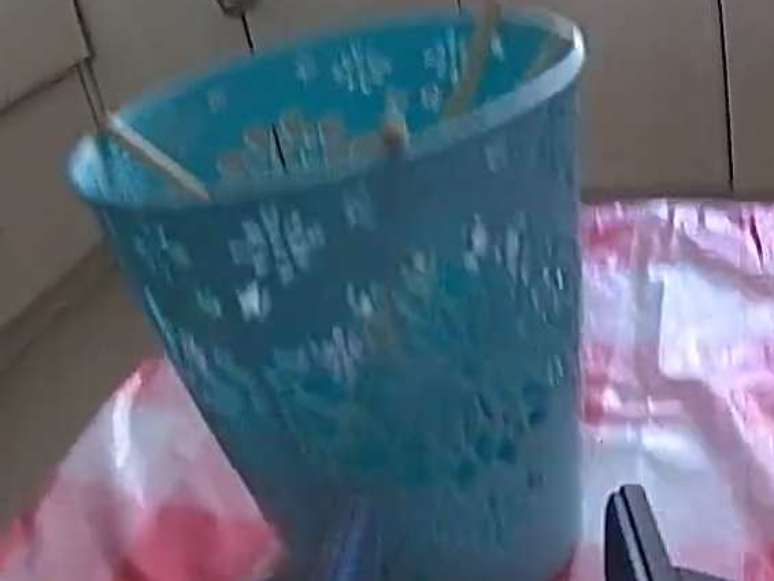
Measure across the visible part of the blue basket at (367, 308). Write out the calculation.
Real size ≈ 10.6 cm
Edge pixels: (150, 318), (579, 321)
Size in the image = √((579 - 150)² + (321 - 318)²) = 429 px
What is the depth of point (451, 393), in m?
0.193
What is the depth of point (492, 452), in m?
0.211
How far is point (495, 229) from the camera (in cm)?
17.8
